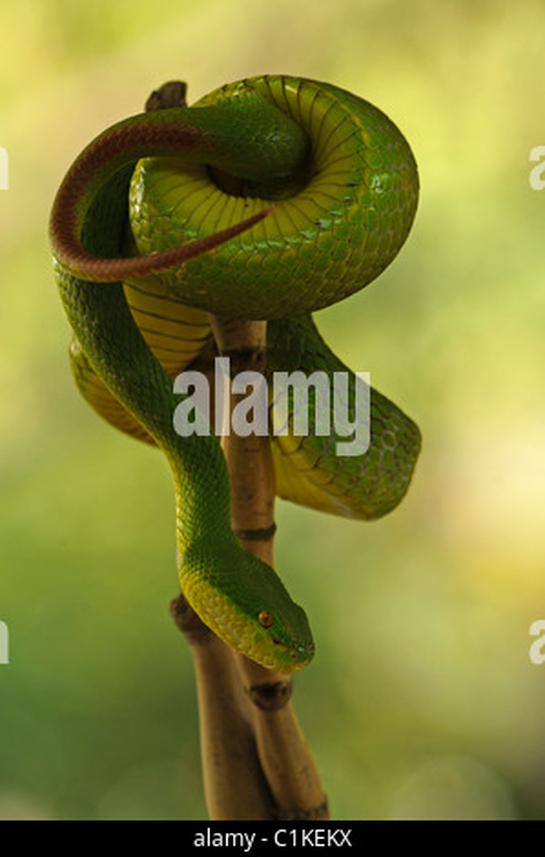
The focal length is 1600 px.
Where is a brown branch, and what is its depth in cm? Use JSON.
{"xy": [228, 679], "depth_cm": 42.0}
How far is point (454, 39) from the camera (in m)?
0.554
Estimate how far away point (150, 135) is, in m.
0.322
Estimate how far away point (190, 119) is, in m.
0.327
